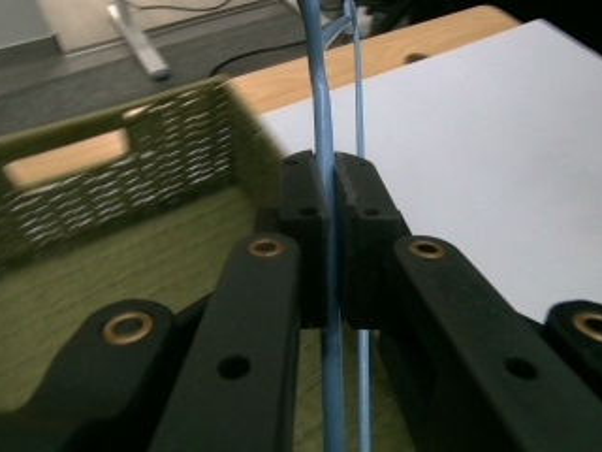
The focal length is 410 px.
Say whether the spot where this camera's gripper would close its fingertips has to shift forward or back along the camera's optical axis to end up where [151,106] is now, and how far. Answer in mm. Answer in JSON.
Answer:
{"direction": "forward", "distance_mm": 201}

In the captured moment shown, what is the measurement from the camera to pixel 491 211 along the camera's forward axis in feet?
1.378

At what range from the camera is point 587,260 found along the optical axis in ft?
1.299

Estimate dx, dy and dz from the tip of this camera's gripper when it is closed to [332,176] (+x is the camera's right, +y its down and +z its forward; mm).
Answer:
(4, -9, 3)

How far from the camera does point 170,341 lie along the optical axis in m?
0.063

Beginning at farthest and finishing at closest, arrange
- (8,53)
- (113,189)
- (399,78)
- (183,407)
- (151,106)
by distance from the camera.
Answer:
1. (8,53)
2. (399,78)
3. (113,189)
4. (151,106)
5. (183,407)

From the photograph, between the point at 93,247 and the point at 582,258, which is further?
the point at 582,258

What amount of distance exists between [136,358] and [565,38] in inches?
31.43

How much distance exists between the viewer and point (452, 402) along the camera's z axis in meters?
0.059

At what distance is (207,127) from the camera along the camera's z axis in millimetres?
349

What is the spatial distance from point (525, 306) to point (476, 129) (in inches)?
9.11

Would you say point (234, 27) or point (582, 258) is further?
point (234, 27)

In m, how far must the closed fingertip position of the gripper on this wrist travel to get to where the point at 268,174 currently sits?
0.226

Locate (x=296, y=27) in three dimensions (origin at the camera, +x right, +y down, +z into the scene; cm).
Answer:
(-2.3, -93.4, 191.4)

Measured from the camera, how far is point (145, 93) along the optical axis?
5.076 feet

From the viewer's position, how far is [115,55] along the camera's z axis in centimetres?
165.1

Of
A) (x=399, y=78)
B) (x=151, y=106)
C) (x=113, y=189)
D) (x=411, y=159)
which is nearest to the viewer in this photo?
(x=151, y=106)

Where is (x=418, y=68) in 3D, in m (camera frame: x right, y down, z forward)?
(0.160, -0.214, 0.556)

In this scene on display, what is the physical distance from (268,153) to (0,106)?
1.547m

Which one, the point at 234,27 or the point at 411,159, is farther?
the point at 234,27

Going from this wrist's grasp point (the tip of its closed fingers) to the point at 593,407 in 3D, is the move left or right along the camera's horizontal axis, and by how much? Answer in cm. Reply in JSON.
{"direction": "right", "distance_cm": 3.1}

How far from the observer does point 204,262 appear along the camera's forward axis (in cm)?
35.1

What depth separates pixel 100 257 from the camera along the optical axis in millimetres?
345

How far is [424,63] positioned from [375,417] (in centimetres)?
46.9

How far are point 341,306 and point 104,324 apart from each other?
0.170ft

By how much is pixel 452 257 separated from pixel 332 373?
3.9 centimetres

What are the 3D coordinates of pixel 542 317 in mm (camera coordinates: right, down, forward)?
(211, 80, 355)
